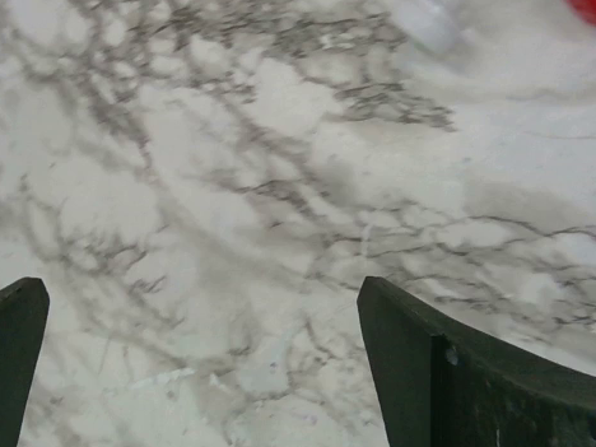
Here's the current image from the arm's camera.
depth of the spot at (325,410)
A) 326 mm B) 155 mm C) 74 mm D) 683 mm
A
Is it the spot at (445,122) or the spot at (73,22) that's farther from the camera?
A) the spot at (445,122) B) the spot at (73,22)
B
Let me know the depth of the spot at (369,329).
A) 143 mm B) 70 mm
A
